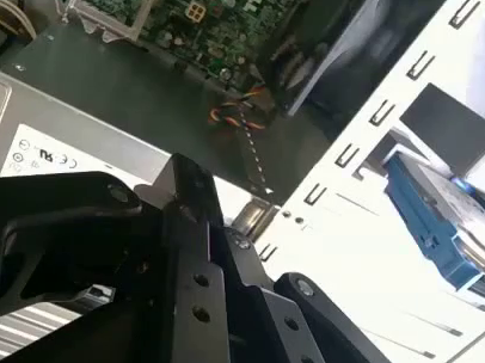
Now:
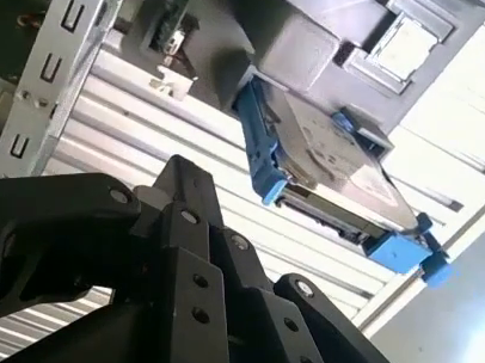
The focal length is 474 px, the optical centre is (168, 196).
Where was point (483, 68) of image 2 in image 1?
out of view
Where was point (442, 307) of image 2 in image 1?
hidden
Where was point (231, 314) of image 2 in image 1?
on the gripper
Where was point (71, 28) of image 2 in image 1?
[342, 165]
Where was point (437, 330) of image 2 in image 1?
hidden
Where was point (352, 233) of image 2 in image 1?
out of view
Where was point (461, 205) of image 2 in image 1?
out of view
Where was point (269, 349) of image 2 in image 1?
on the gripper
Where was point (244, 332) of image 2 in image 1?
on the gripper
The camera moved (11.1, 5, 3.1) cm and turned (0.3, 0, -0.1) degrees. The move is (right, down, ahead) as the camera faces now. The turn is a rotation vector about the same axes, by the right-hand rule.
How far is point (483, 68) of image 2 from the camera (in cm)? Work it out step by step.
Same point in image 1: out of view, so can't triangulate
Depth by eye ≈ 35.2 cm
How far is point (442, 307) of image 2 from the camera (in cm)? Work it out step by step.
Same point in image 1: hidden, so can't triangulate
Depth by eye ≈ 124.4 cm
